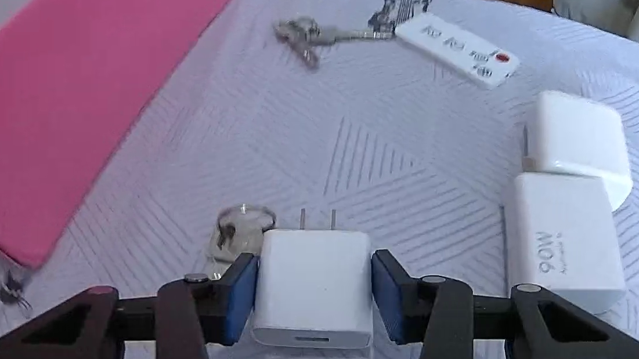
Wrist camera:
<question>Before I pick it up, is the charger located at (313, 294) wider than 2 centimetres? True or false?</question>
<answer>True</answer>
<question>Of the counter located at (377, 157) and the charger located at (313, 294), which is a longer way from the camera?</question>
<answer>counter</answer>
